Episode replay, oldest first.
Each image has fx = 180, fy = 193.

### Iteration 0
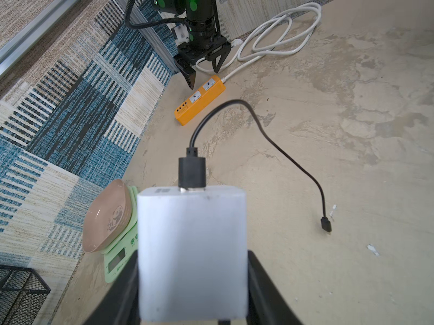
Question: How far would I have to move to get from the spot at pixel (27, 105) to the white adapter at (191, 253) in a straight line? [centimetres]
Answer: 60.5

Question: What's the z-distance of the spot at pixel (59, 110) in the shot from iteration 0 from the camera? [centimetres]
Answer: 46.1


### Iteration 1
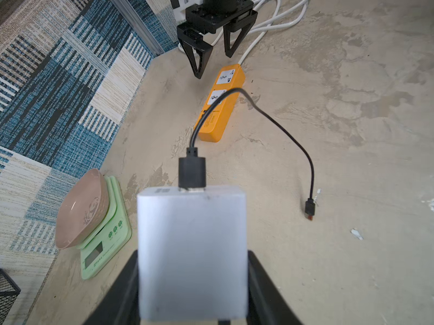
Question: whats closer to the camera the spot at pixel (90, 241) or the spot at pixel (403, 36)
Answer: spot at pixel (403, 36)


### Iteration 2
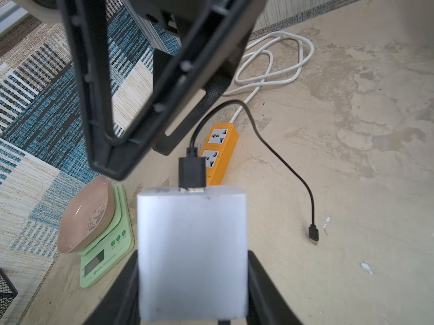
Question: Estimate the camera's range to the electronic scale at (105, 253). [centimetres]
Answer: 34.4


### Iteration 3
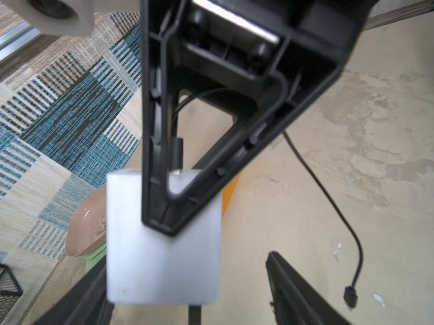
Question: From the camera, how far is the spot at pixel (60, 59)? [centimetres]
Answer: 43.9

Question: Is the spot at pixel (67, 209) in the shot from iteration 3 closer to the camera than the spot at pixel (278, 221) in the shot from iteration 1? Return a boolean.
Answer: false

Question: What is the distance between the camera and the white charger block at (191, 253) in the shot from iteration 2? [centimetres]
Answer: 6.8

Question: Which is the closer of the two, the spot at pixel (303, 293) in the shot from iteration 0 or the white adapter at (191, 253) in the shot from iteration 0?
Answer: white adapter at (191, 253) in the shot from iteration 0

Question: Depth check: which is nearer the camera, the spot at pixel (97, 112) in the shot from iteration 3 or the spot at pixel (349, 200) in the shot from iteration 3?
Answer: spot at pixel (349, 200) in the shot from iteration 3

